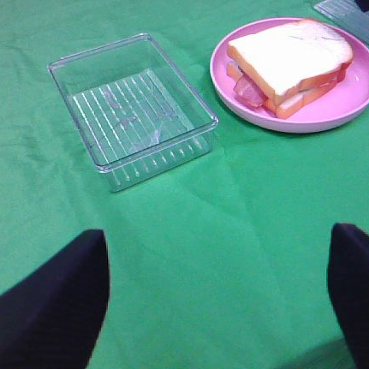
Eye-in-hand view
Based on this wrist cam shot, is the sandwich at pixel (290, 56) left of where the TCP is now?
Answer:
no
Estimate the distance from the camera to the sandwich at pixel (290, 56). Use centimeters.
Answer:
51.9
